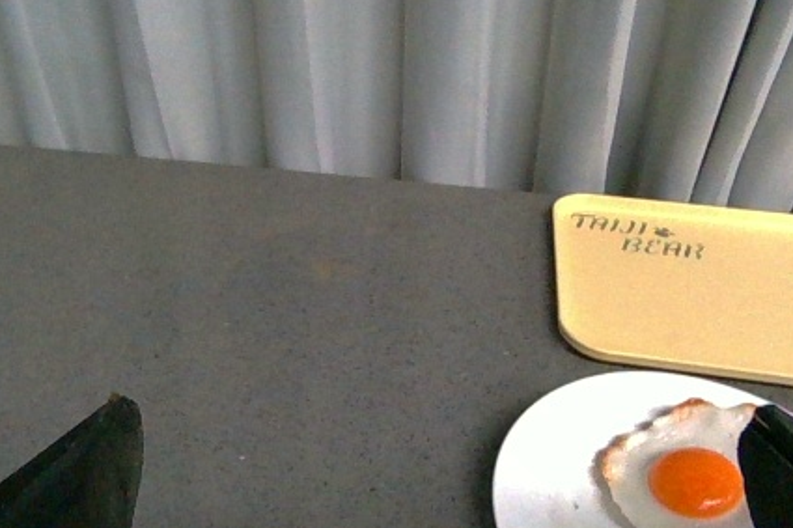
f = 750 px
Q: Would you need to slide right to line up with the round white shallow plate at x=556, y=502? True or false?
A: true
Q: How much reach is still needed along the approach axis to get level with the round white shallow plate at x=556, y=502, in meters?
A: 0.190
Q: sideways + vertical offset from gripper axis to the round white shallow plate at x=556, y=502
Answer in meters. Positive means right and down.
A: [0.087, 0.224]
